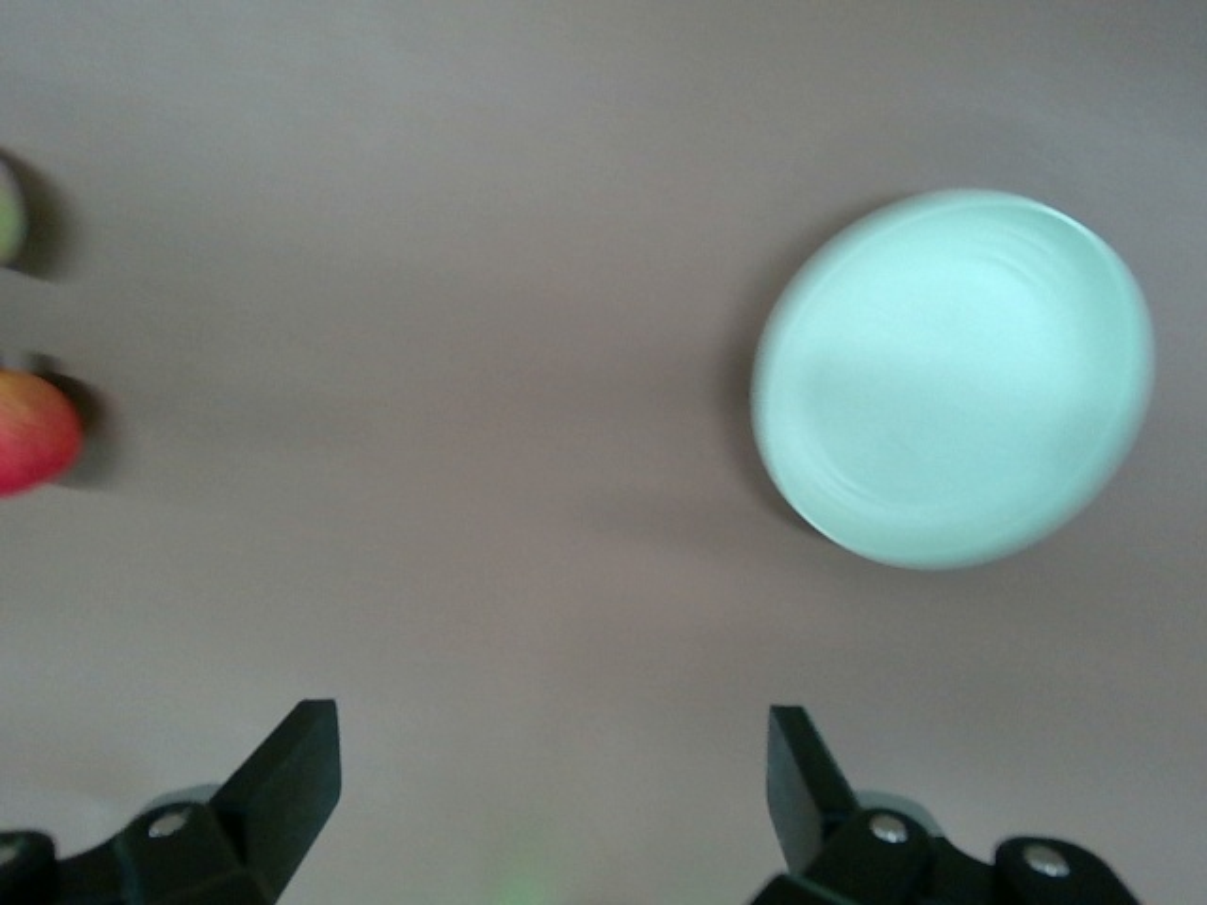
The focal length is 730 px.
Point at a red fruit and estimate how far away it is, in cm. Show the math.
Location: (40, 423)
Edges: (41, 379), (41, 481)
Apparent size = 481 − 379 = 102 px
Physical size ≈ 6.2 cm
Depth = focal length × physical size / apparent size = 730 × 6.2 / 102 = 44.4 cm
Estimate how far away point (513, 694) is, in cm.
53.0
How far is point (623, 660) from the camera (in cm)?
51.9
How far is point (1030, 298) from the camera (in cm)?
43.4
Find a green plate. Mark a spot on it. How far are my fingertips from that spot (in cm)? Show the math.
Where the fingertips would meet: at (560, 721), depth ≈ 16.4 cm
Green plate: at (953, 368), depth ≈ 44.7 cm
Ahead = object depth − fingertip depth = 44.7 − 16.4 = 28.3 cm
Right of the fingertips ≈ 22.3 cm
Down from the fingertips ≈ -11.3 cm
Straight-line distance = √(ahead² + right² + down²) = √(28.3² + 22.3² + (-11.3)²) = 37.8 cm
